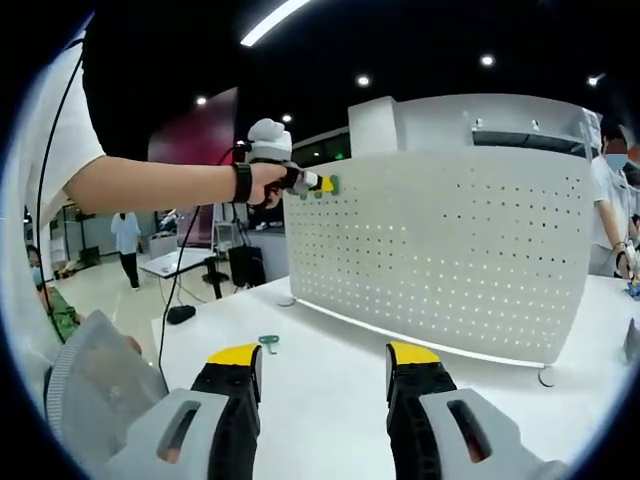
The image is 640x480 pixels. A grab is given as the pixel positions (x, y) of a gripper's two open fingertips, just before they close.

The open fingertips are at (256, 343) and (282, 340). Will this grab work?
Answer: Yes

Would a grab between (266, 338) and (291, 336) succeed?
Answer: No

